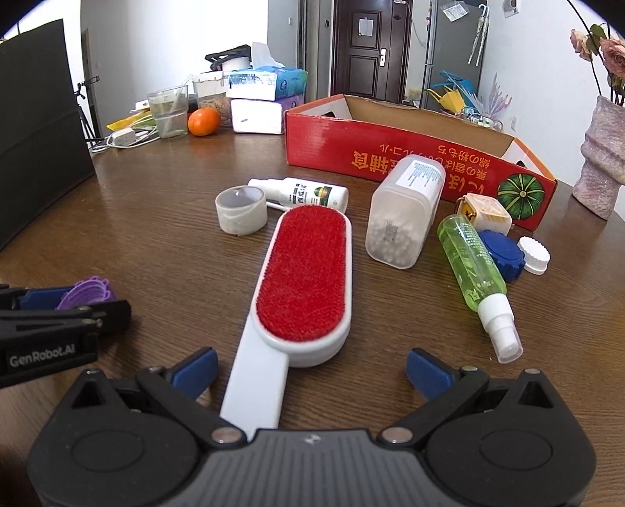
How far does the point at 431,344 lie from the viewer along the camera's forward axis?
0.163 metres

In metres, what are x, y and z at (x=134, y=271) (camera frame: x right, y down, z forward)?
(-0.147, -0.009, 0.204)

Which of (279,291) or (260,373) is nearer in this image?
(260,373)

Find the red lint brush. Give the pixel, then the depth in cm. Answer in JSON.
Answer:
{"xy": [305, 277], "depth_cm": 16.1}

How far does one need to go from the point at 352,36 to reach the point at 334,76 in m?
0.761

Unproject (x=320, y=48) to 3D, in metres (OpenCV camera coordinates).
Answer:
(0.079, -3.217, 3.055)

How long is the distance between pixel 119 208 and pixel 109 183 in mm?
114

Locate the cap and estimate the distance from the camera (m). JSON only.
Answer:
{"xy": [88, 293], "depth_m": 0.162}

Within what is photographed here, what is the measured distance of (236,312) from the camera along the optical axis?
179 millimetres

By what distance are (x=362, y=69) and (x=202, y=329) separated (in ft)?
15.605

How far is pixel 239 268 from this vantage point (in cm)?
20.8

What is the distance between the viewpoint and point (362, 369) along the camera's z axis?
0.499ft

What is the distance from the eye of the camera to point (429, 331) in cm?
17.1

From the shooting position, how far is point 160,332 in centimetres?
16.4

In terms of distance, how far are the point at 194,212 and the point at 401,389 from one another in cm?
24.1

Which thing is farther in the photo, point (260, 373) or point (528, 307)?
point (528, 307)

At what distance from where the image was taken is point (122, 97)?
2546mm

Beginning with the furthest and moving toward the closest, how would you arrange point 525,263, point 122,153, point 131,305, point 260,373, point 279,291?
point 122,153 > point 525,263 > point 131,305 > point 279,291 > point 260,373

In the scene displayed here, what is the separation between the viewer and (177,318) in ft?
0.567
